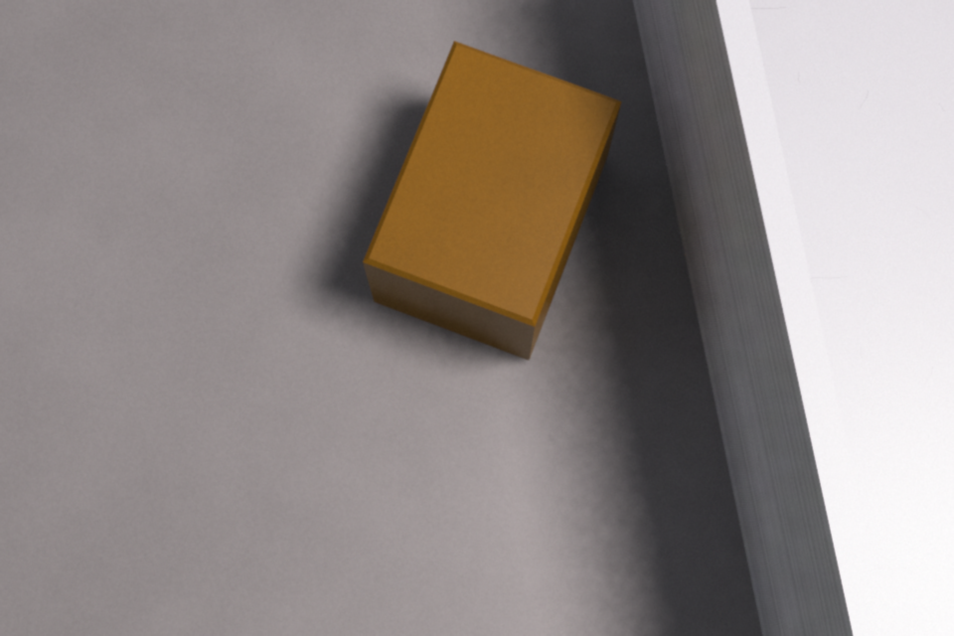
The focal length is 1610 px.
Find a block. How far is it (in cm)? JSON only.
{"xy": [490, 200], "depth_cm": 29.1}
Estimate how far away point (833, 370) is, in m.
0.316
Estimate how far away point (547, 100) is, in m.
0.295
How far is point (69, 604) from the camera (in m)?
0.310
